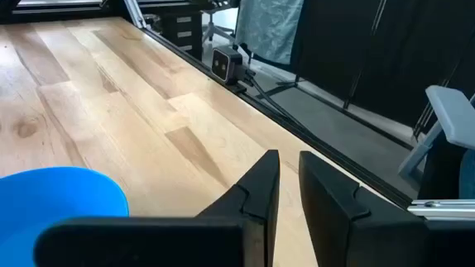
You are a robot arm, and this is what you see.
The alignment correction needed for the blue bowl at column 58, row 193 in the tool frame is 17.1 cm to the left and 6.7 cm down.
Along where the gripper points, the separation between its tips and the blue bowl at column 58, row 193 is 7.5 cm.
